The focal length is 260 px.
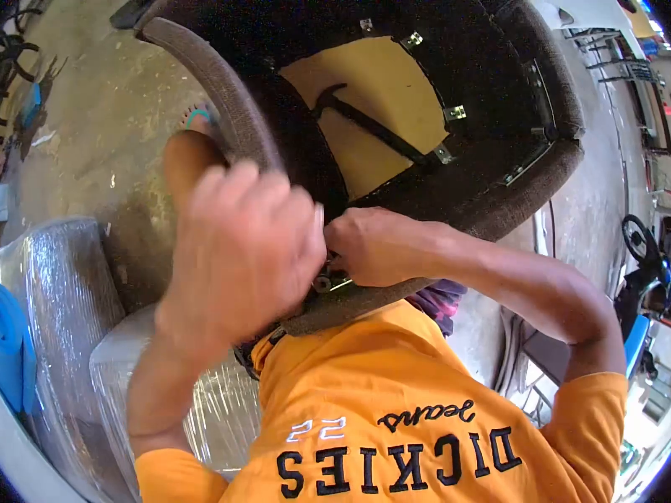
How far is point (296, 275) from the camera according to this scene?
155 millimetres

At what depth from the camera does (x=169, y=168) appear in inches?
12.85

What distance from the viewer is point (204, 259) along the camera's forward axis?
0.415 feet

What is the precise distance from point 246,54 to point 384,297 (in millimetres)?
655

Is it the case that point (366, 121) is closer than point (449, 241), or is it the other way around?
point (449, 241)

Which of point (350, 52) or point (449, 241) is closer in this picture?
point (449, 241)

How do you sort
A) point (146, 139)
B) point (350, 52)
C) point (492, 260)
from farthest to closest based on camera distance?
point (146, 139), point (350, 52), point (492, 260)

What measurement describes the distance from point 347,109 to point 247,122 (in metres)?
0.373

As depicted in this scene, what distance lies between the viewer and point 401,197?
0.583m

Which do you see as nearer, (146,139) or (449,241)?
(449,241)

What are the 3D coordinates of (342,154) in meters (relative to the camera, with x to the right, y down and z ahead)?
(0.016, -0.220, 0.555)

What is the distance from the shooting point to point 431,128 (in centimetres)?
51.2

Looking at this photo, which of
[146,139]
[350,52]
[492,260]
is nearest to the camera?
[492,260]

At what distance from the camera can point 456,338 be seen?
44.48 inches

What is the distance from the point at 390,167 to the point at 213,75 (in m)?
0.434

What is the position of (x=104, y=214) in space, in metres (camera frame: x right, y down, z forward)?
(-0.908, -0.142, 0.699)

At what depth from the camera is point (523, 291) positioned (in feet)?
0.576

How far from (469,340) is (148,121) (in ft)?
5.645

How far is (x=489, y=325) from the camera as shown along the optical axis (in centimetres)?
111.6

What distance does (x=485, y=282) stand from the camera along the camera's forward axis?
19.0cm

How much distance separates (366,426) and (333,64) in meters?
0.652

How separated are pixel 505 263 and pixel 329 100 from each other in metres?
0.507

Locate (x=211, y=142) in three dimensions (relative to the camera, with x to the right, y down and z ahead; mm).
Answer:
(-190, -167, 338)
